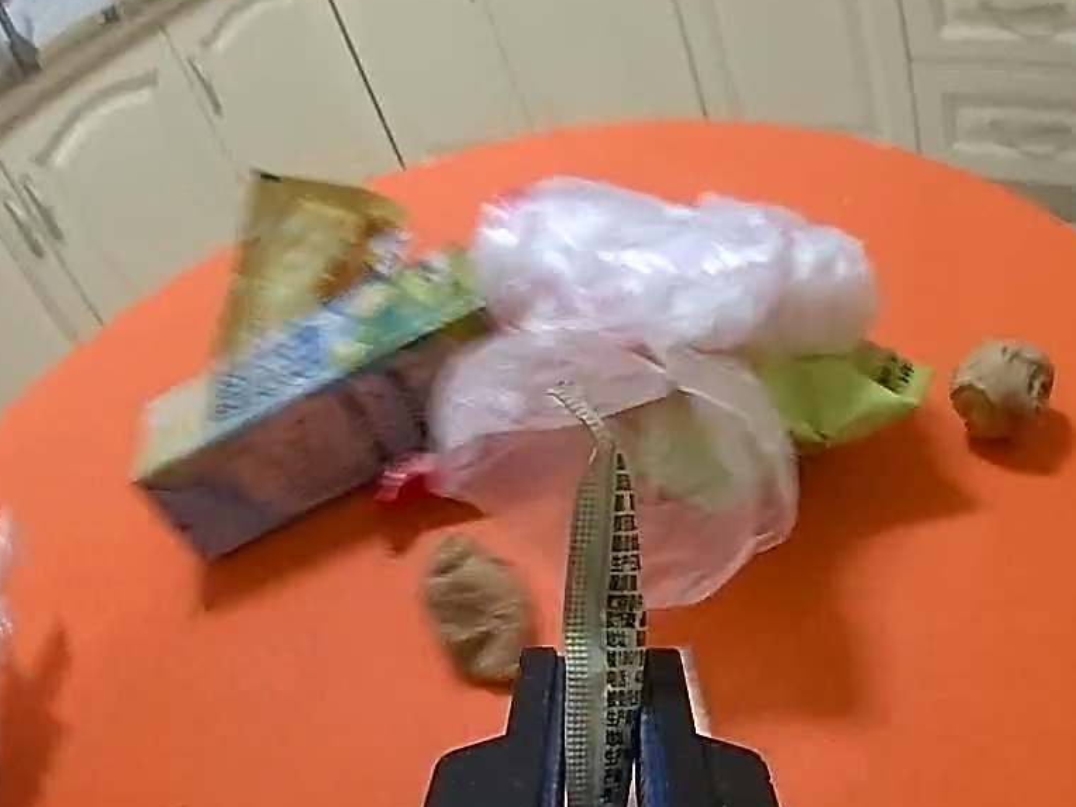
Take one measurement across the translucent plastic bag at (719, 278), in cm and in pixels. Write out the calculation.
Actual size ~ 9.3 cm
Opposite edges: (471, 247), (876, 299)
Apparent size = sqrt((876 - 471)**2 + (299 - 247)**2) = 408 px
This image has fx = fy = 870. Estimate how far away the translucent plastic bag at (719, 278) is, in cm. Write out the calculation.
Distance from the camera = focal length * actual size / apparent size = 870 * 9.3 / 408 = 19.8 cm
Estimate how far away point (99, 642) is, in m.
0.236
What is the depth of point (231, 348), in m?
0.316
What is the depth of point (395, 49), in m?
1.705
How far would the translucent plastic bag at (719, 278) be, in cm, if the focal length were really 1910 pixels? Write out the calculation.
Distance from the camera = focal length * actual size / apparent size = 1910 * 9.3 / 408 = 43.5 cm
